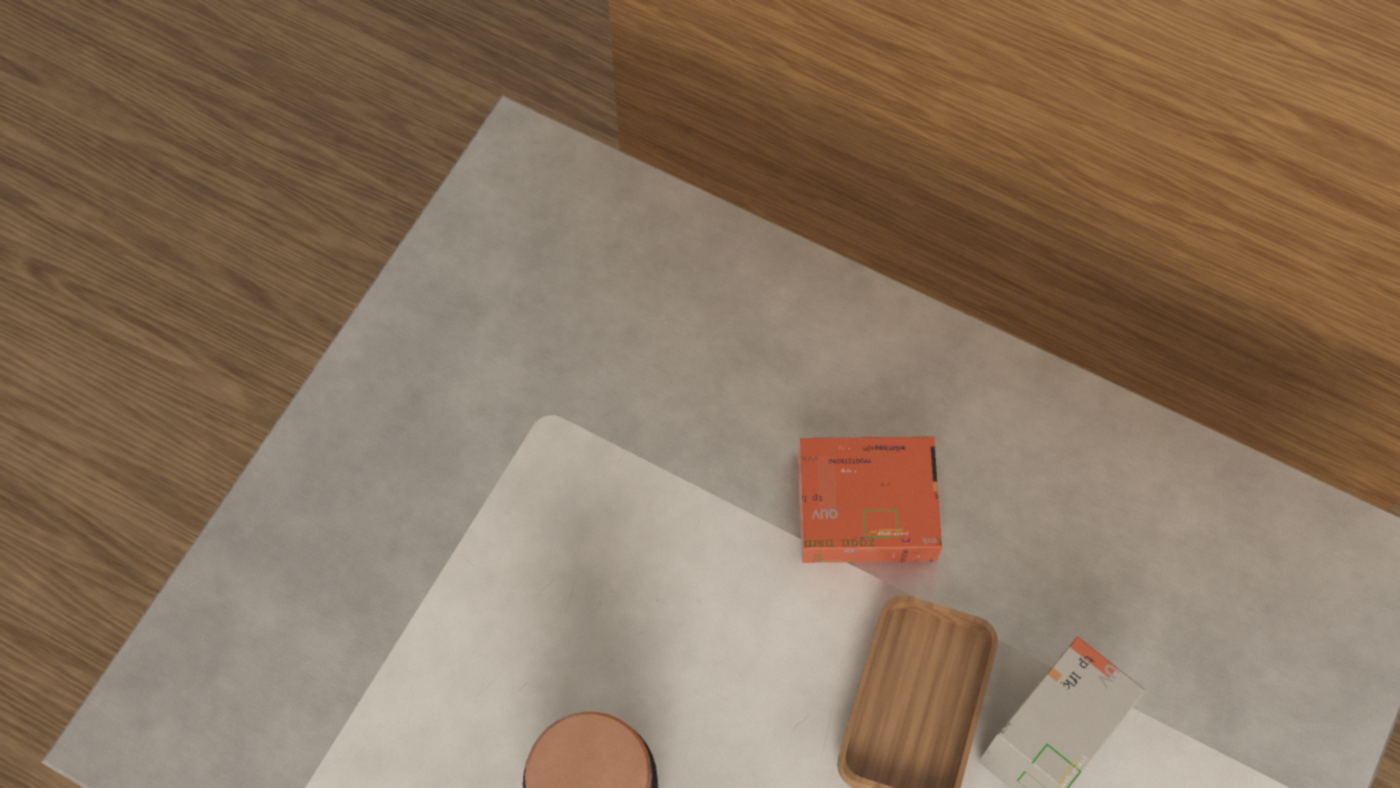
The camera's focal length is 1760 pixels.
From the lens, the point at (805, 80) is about 135 cm away.
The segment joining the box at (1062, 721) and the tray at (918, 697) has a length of 11 cm.
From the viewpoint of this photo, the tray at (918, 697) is 107 cm away.
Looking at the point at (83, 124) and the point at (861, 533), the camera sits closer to the point at (861, 533).
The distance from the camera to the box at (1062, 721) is 100 cm.
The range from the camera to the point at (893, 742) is 106 cm.
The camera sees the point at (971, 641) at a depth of 109 cm.
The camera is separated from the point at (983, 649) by 109 cm.
